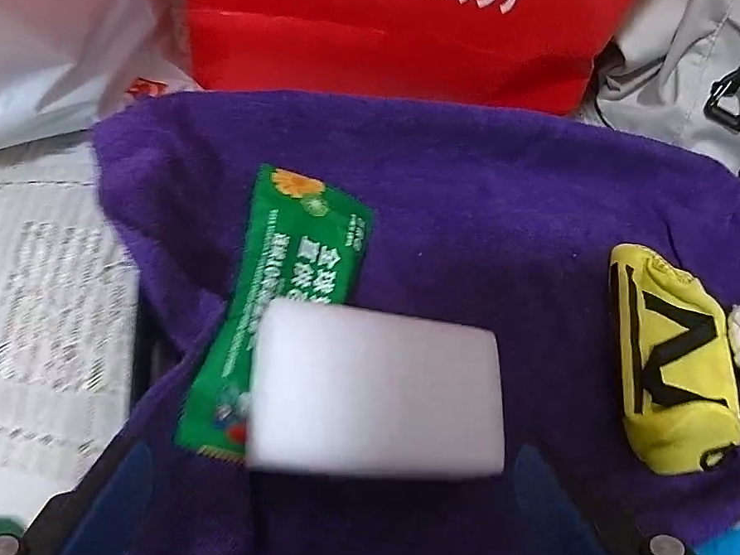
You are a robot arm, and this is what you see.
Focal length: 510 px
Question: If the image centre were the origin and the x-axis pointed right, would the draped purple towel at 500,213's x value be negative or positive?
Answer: positive

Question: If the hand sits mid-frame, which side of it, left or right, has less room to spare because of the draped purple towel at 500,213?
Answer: right

